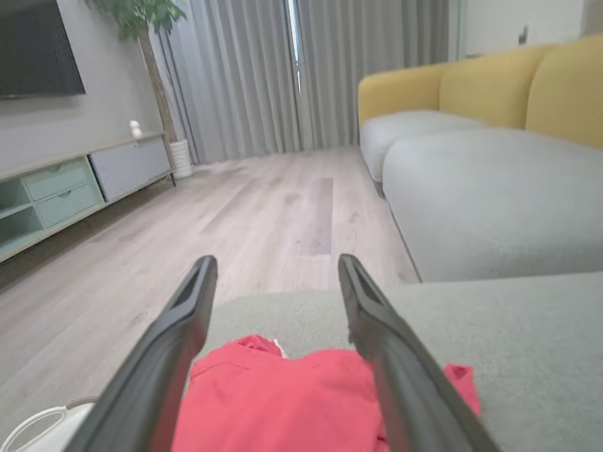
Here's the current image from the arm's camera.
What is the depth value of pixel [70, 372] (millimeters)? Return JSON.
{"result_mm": 801}
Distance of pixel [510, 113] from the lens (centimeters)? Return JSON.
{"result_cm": 149.1}
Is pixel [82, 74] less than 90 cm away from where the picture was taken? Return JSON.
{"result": false}
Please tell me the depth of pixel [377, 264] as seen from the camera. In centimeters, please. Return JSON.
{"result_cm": 114.2}
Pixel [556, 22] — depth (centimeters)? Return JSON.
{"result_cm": 159.1}
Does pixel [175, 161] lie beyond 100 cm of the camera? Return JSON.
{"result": true}
